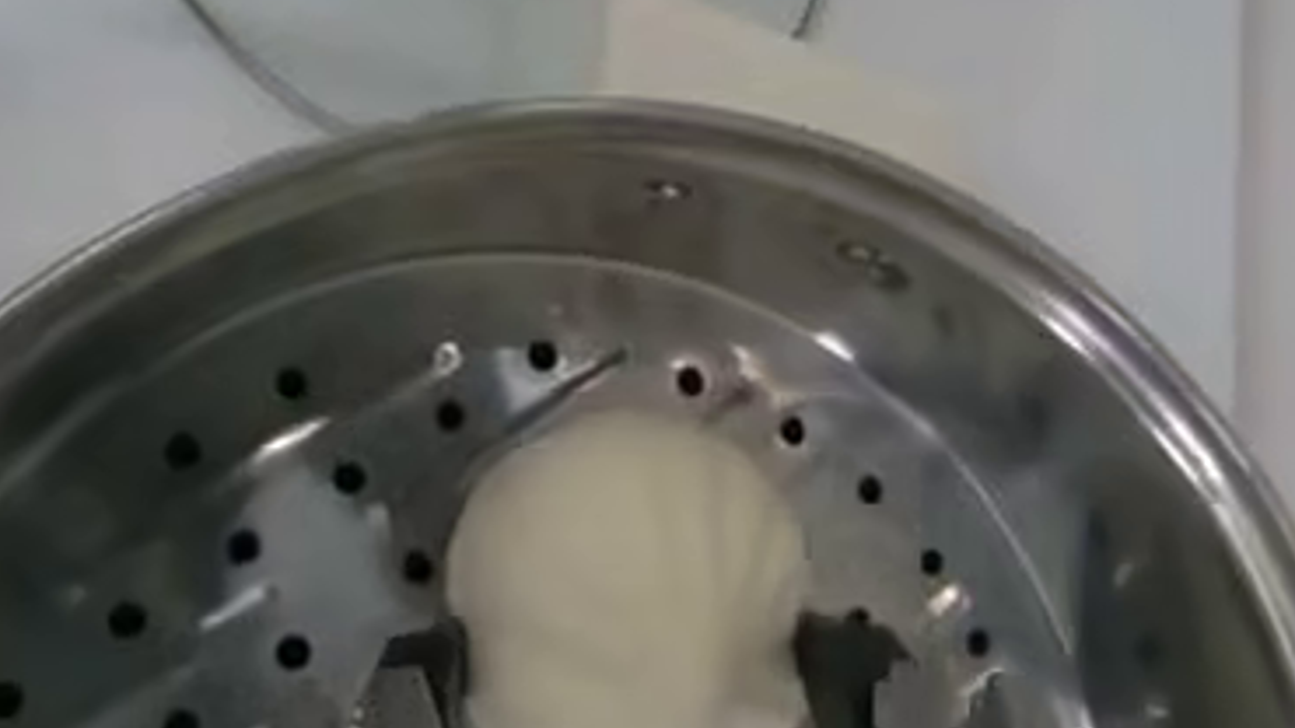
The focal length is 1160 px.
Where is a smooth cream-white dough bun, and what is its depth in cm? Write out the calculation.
Location: (628, 568)
Edges: (449, 584), (806, 584)
Apparent size = 806 - 449 = 357 px
True size: about 7.4 cm
Depth = focal length * true size / apparent size = 1160 * 7.4 / 357 = 24.0 cm
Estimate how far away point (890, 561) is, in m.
0.27
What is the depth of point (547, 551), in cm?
23.3
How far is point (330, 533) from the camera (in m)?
0.23
